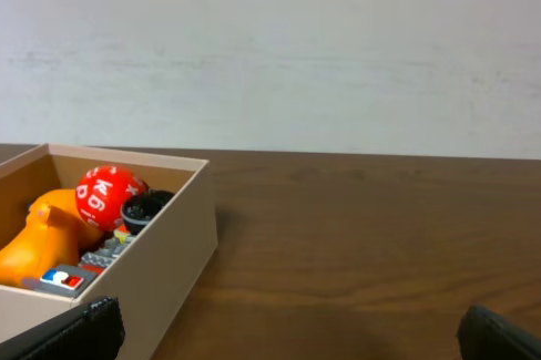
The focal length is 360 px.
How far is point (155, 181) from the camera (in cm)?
36.4
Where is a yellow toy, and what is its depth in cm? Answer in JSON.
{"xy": [58, 233], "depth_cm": 29.6}
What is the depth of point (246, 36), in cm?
53.5
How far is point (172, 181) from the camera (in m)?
0.36
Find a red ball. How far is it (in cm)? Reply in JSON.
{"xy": [109, 184], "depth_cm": 31.9}
